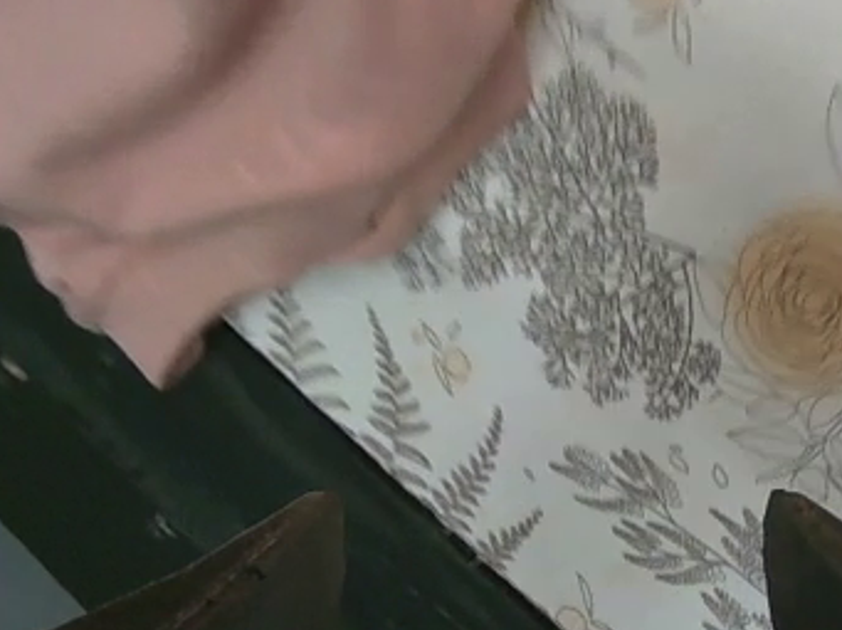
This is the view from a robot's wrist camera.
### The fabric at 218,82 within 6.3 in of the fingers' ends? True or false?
true

